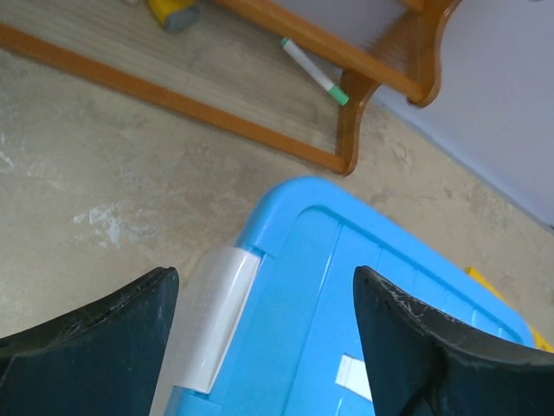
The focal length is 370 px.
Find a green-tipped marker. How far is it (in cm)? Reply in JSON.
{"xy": [313, 69], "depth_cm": 51.2}
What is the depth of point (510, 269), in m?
0.715
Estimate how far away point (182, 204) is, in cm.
40.2
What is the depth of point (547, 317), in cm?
74.9
